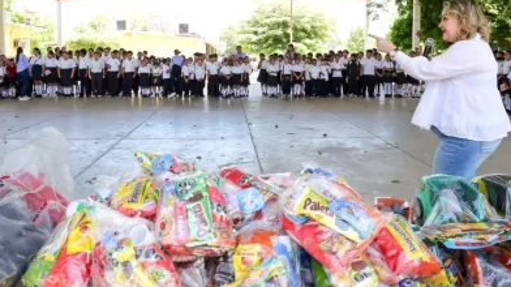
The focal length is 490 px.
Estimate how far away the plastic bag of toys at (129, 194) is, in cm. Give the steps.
Endpoints: (91, 196), (158, 207)
True size: about 28.6 cm
Size in the image = sqrt((158 - 91)^2 + (207 - 196)^2) = 68 px
Distance = focal length * true size / size in the image = 490 * 28.6 / 68 = 206.1 cm
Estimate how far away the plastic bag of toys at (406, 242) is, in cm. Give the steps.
Endpoints: (383, 213), (433, 275)
True size: about 28.9 cm
Size in the image = sqrt((433 - 383)^2 + (275 - 213)^2) = 80 px
Distance = focal length * true size / size in the image = 490 * 28.9 / 80 = 177.0 cm
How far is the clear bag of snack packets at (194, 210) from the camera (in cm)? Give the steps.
Endpoints: (193, 171), (193, 259)
True size: about 32.6 cm
Size in the image = 259 - 171 = 88 px
Distance = focal length * true size / size in the image = 490 * 32.6 / 88 = 181.5 cm
